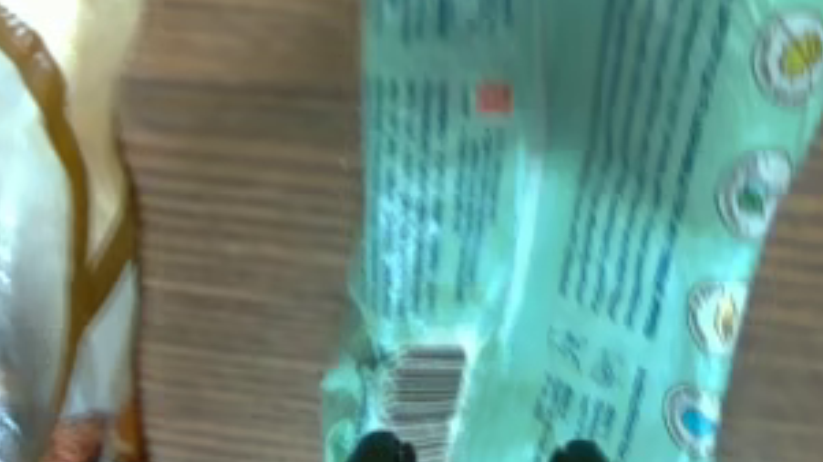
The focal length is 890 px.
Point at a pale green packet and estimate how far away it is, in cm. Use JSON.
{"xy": [534, 187], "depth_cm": 13.3}
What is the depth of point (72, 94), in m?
0.155
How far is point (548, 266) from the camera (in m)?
0.137
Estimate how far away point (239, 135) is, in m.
0.165
